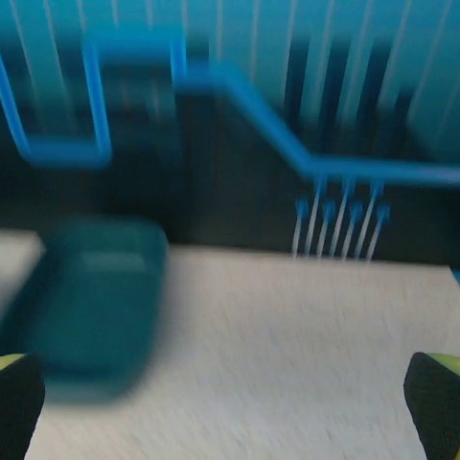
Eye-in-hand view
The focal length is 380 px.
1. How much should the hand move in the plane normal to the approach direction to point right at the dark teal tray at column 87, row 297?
Left: 17.2 centimeters, then down: 21.7 centimeters
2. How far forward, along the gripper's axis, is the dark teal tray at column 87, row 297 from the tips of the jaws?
About 33.0 centimeters
